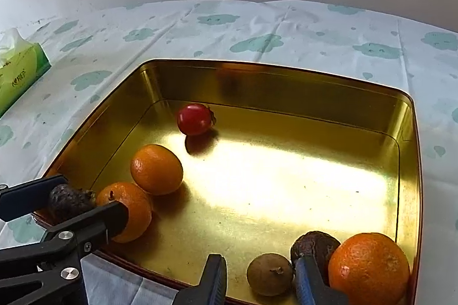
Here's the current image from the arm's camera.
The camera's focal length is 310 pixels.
Input: If the gripper ignored the item closer to the image's top edge, which of the small cherry tomato at x=194, y=119 or the dark wrinkled fruit at x=318, y=244 would it pick? Return JSON.
Output: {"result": "the dark wrinkled fruit"}
Input: Suppose the small cherry tomato at x=194, y=119 stays put and the dark wrinkled fruit at x=318, y=244 gets nudged away from it. Seen from the camera, does the dark wrinkled fruit at x=318, y=244 slide left or right? Return JSON.
Output: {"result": "right"}
Input: If the small cherry tomato at x=194, y=119 is pushed straight away from the dark wrinkled fruit at x=318, y=244, which way does the small cherry tomato at x=194, y=119 slide in the image, right or left? Return JSON.
Output: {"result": "left"}
